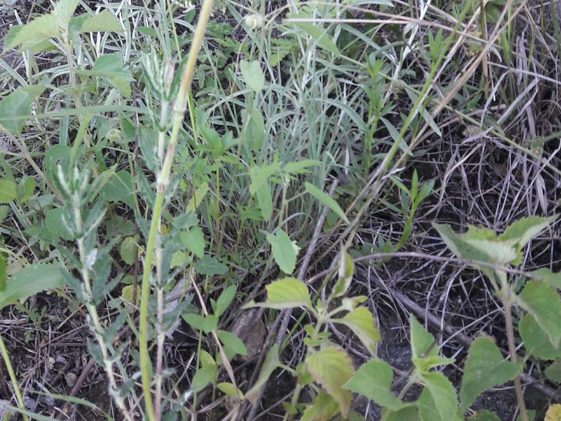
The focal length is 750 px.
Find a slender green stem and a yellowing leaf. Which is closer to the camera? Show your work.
Slender green stem: pixel (14, 384), depth ≈ 45.1 cm
Yellowing leaf: pixel (332, 374), depth ≈ 40.2 cm
Comparison: 40.2 < 45.1
Closer: yellowing leaf
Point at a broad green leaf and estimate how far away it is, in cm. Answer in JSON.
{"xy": [484, 371], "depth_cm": 40.5}
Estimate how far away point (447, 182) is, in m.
0.580
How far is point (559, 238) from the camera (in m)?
0.517
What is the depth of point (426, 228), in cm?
56.1
